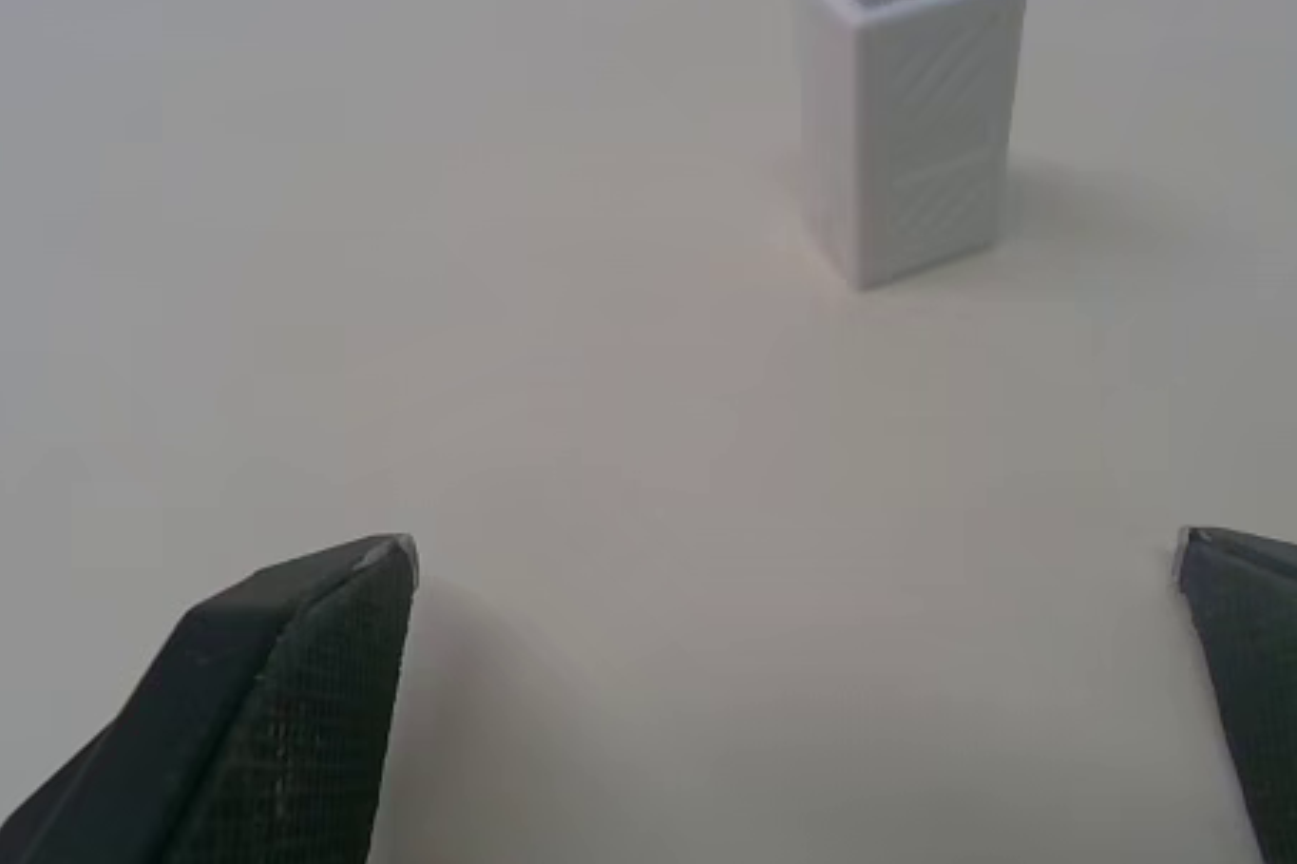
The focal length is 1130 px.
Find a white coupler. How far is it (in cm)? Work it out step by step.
Position in the image: (916, 95)
Edge pixels: (798, 109), (1014, 98)
Apparent size = √((1014 - 798)² + (109 - 98)²) = 216 px
Physical size ≈ 2.4 cm
Distance = focal length · physical size / apparent size = 1130 · 2.4 / 216 = 12.6 cm
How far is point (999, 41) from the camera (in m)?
0.116
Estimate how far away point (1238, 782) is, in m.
0.088
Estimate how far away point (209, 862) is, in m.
0.061
